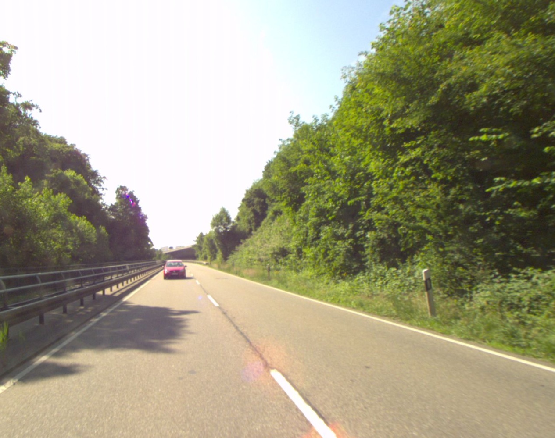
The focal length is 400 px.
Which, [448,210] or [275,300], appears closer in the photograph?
[448,210]

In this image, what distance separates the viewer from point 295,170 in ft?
66.1

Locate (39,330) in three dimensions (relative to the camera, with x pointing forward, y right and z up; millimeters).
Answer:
(7980, -5432, -2531)

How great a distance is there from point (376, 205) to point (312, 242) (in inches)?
263

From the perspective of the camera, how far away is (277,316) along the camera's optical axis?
11.2 m

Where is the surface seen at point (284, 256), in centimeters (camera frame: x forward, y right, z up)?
(2750, 21, -254)

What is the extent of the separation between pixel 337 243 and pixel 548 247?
26.6ft

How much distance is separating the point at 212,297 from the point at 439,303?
927 centimetres

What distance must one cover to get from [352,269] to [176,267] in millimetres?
16452

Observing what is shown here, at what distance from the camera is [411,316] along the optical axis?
965 cm

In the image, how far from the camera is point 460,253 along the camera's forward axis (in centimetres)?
1069

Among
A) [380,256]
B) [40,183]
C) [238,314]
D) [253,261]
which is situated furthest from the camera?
[40,183]

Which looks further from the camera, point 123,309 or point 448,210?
point 123,309

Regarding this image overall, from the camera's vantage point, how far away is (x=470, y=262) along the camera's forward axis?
10977 mm

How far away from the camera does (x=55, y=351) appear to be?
21.5 feet

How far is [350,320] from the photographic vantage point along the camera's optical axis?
10.6 metres

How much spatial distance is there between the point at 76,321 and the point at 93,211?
184 feet

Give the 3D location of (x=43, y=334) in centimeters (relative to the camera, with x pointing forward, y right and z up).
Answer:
(765, -510, -251)

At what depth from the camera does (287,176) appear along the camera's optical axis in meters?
22.8

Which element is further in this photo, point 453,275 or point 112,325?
point 453,275

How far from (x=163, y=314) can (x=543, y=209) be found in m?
9.39

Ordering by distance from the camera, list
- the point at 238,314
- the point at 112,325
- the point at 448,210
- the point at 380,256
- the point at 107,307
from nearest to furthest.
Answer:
the point at 112,325, the point at 448,210, the point at 238,314, the point at 107,307, the point at 380,256

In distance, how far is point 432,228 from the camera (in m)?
12.4
